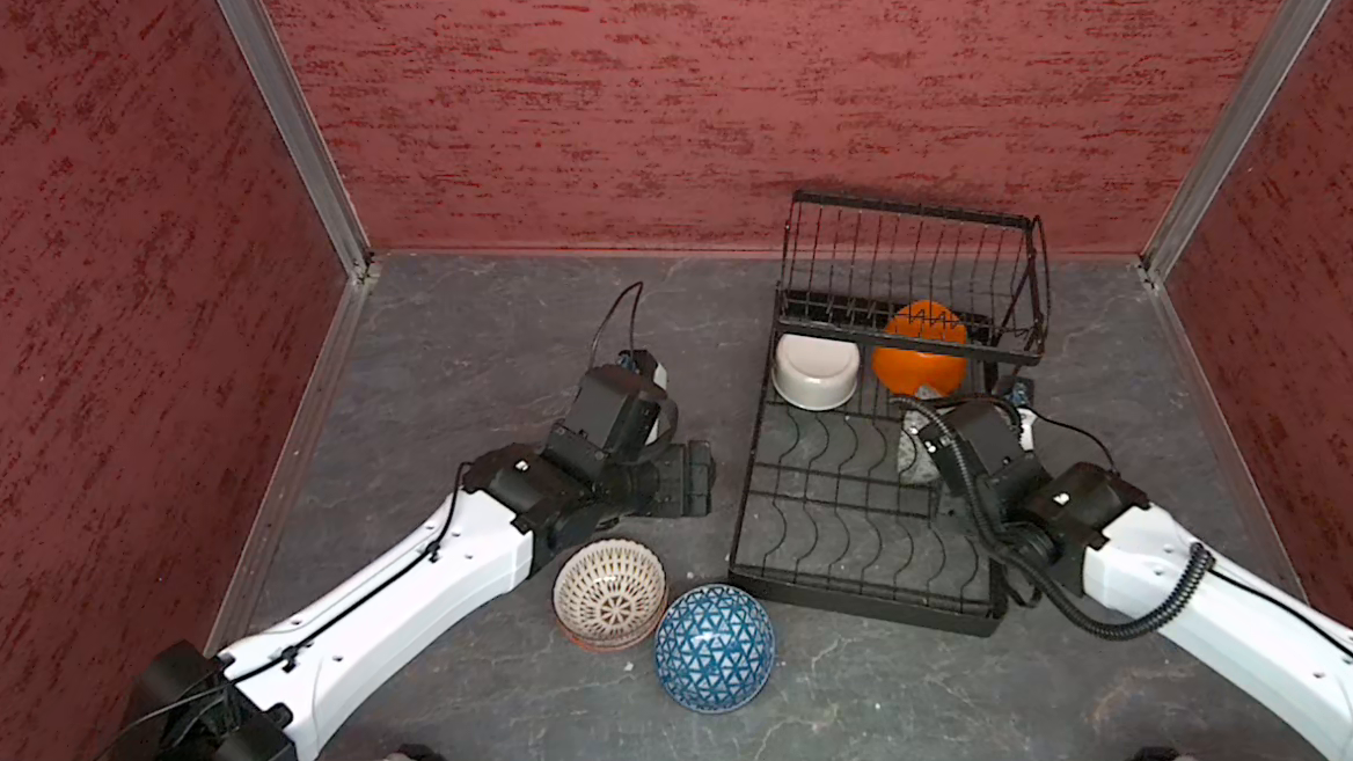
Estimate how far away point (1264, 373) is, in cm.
104.8
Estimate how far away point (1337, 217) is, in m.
0.924
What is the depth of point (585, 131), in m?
1.098
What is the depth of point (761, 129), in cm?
109.9
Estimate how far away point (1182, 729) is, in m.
0.830
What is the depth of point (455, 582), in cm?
51.0
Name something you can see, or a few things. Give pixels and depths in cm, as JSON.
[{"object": "red patterned bowl underneath", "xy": [590, 642], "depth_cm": 81.8}, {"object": "blue patterned ceramic bowl", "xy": [715, 646], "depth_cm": 84.3}]
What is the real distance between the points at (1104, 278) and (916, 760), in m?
0.747
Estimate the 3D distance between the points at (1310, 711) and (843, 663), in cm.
46.5
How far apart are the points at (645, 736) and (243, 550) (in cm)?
53.8
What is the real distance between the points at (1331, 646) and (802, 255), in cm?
61.2
